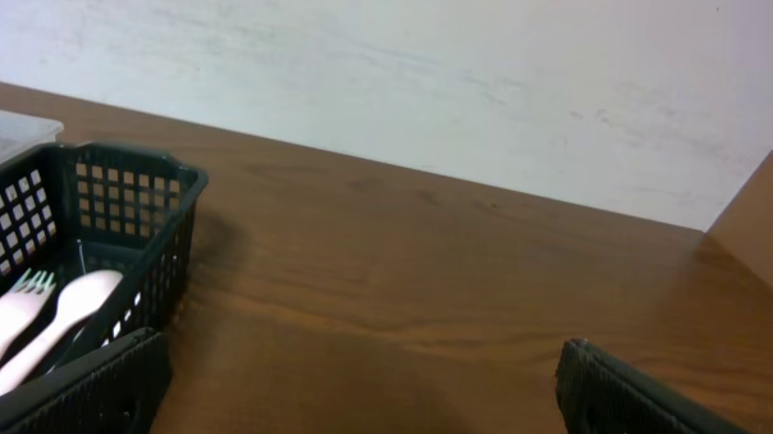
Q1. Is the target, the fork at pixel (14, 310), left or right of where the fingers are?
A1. To line up with the fork at pixel (14, 310), the gripper must shift left.

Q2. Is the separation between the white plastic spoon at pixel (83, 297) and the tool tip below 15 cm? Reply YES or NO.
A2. NO.

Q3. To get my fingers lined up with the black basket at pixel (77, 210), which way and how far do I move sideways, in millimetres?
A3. The side-to-side move that centers the gripper on the black basket at pixel (77, 210) is 229 mm left.

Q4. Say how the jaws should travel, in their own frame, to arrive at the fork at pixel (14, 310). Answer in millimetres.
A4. The hand-frame displacement from the fingertips to the fork at pixel (14, 310) is 219 mm left, 92 mm down and 137 mm forward.

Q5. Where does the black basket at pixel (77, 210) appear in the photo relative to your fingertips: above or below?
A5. In the photo, the black basket at pixel (77, 210) is above the fingertips.

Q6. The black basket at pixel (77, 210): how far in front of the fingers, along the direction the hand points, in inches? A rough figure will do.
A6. Measured along the approach axis, the fingertips are short of the black basket at pixel (77, 210) by 9 in.

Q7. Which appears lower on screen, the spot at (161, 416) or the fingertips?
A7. In the image, the spot at (161, 416) appears lower than the fingertips.

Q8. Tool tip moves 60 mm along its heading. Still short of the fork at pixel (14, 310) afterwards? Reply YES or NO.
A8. YES.

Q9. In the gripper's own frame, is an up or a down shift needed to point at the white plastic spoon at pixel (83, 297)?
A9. In the gripper's own frame, the vertical direction toward the white plastic spoon at pixel (83, 297) is down.

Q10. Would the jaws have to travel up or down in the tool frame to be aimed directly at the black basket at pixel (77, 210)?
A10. To aim directly at the black basket at pixel (77, 210), the end effector must shift, in its own frame, down.

